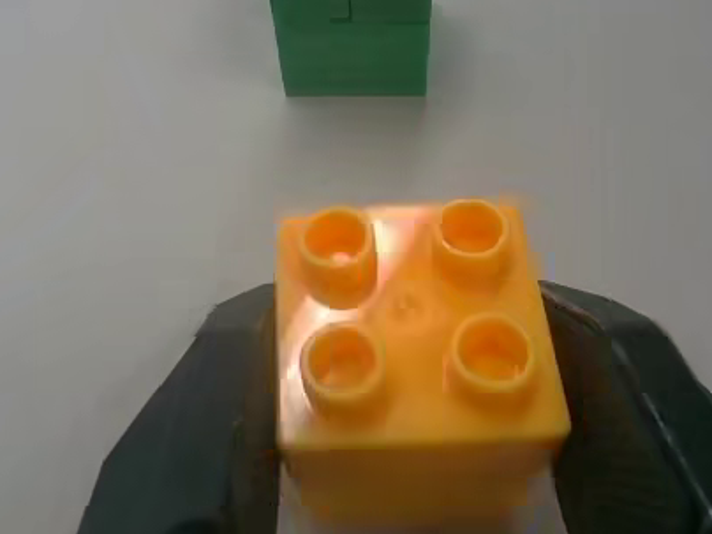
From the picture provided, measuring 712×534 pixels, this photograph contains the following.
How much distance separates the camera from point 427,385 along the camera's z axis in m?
0.077

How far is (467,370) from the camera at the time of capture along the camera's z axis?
0.074m

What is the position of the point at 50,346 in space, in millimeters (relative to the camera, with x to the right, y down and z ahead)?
(-55, 14, 123)

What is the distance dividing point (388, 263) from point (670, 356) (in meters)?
0.033

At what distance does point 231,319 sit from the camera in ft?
0.268

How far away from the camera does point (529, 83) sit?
15.4 cm

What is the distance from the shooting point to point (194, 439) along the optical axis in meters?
0.063

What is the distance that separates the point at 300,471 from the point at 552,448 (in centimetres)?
2.8

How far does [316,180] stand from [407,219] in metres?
0.057

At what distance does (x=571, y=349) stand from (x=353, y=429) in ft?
0.090

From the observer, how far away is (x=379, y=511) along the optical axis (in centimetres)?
9.5

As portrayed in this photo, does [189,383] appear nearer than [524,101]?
Yes

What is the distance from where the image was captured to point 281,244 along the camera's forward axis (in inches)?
3.54

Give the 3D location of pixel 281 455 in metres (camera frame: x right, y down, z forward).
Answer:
(-0.009, 0.021, 0.079)

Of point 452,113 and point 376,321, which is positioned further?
point 452,113

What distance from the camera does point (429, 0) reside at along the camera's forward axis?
136 mm

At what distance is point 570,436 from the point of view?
8.0 centimetres

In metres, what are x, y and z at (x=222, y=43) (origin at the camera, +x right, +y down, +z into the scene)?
(-0.033, -0.055, 0.169)
